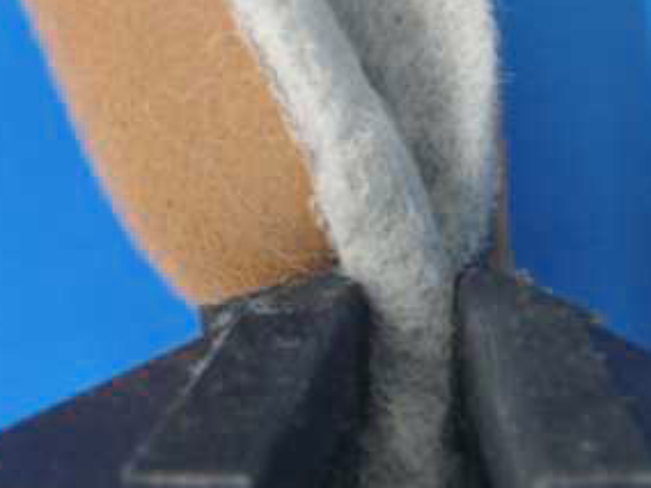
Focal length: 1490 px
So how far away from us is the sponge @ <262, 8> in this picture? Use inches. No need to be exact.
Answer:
6 inches
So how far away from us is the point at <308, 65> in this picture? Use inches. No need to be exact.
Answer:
6 inches
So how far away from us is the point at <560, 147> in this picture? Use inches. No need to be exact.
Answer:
8 inches
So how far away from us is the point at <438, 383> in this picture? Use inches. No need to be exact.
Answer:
6 inches
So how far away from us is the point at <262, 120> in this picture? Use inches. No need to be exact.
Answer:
6 inches
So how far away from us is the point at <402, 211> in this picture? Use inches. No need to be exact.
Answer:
6 inches
